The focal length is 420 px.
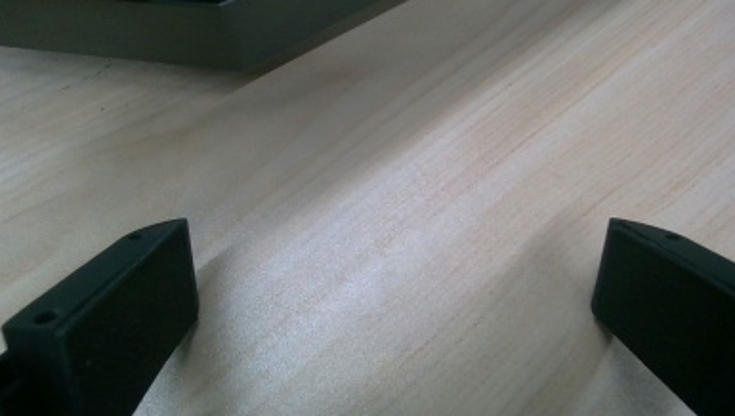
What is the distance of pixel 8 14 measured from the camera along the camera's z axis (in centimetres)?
13.8

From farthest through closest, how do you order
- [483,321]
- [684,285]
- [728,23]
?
[728,23], [483,321], [684,285]

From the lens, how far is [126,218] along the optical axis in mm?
136

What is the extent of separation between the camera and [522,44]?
179 mm

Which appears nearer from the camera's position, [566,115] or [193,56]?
[193,56]

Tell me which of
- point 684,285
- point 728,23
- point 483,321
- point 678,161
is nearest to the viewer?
point 684,285

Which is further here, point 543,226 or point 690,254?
point 543,226

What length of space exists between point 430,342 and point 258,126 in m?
0.098

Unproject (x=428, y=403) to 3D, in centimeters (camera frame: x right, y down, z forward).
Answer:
(1.7, 5.3, 11.4)

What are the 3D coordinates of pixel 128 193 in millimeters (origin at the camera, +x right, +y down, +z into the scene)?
(-83, -5, 140)

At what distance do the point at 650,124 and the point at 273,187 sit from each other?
0.144m

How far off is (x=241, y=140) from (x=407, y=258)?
0.245ft

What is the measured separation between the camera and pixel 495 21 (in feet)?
0.608

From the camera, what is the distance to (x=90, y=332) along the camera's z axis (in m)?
0.061

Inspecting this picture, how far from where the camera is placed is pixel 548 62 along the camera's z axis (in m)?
0.175

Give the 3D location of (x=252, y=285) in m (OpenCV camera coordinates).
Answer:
(-0.036, 0.024, 0.127)

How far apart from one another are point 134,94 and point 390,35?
0.108m

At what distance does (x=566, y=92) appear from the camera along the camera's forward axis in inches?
6.60

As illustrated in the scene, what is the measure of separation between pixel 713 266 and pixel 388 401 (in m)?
0.080

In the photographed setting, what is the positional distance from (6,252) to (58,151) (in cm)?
4.0

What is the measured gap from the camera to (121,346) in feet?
0.222

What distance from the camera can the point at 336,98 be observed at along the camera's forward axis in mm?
163

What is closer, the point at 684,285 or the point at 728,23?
the point at 684,285
